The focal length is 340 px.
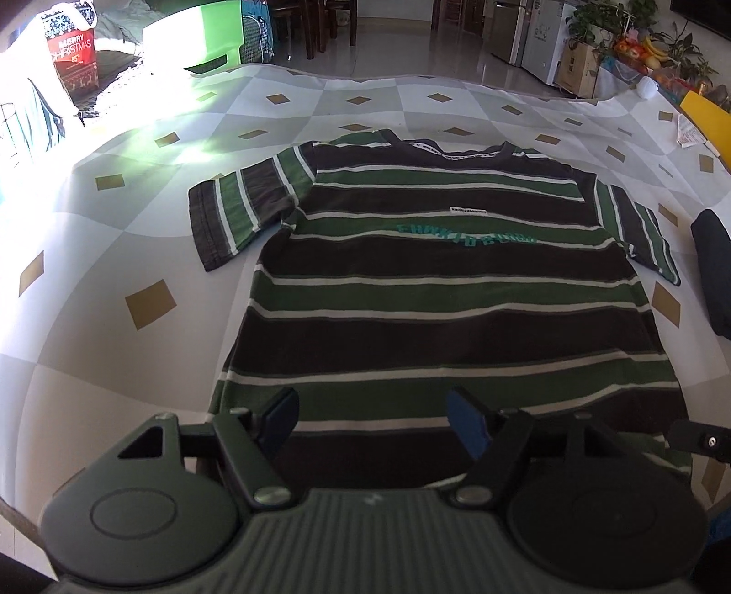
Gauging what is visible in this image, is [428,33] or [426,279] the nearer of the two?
[426,279]

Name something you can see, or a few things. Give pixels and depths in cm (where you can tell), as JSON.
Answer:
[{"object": "paper slip", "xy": [688, 133]}, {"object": "striped T-shirt", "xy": [434, 292], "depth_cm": 24.6}, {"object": "checked tablecloth", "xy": [136, 228], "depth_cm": 29.6}, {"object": "green box", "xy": [200, 36]}]

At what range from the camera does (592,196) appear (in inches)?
13.31

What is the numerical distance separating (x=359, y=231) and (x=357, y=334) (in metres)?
0.10

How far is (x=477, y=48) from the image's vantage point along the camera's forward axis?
235.7 centimetres

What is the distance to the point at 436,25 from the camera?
2.92 metres

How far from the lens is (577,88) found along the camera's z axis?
1.36 m

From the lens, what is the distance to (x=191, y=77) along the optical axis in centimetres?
61.0

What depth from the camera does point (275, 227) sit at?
0.29 meters

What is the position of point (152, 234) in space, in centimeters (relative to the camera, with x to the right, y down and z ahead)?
(-23.0, -8.5, 29.6)

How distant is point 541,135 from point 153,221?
0.60 meters

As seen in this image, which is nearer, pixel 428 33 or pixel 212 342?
pixel 212 342

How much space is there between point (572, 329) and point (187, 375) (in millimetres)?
280

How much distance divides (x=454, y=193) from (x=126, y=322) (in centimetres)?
32.4

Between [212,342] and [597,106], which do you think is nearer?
[212,342]

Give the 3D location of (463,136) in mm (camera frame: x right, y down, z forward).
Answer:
(136, -269, 452)

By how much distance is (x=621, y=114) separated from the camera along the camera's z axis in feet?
2.00

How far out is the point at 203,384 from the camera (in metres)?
0.21
